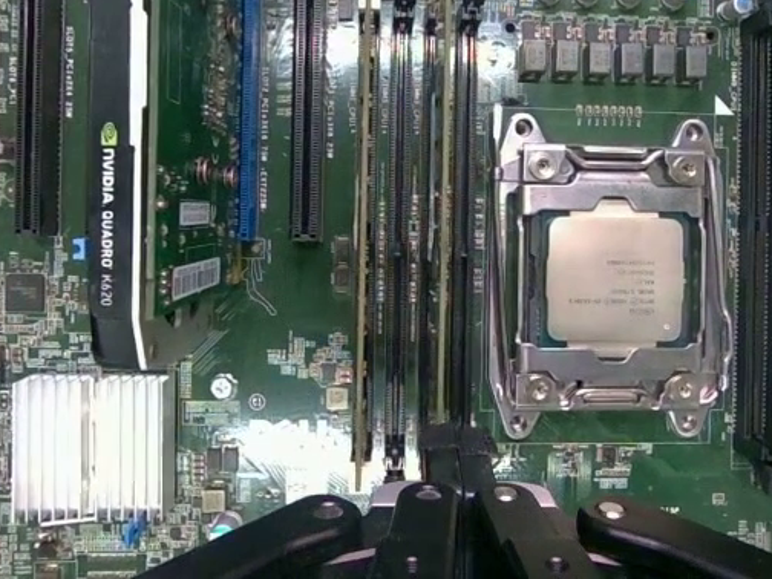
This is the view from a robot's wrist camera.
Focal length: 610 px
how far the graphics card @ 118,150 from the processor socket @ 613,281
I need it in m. 0.142m
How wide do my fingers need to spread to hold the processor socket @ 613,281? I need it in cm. 4.4cm
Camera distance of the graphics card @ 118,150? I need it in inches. 4.7in
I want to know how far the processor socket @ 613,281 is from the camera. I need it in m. 0.188m
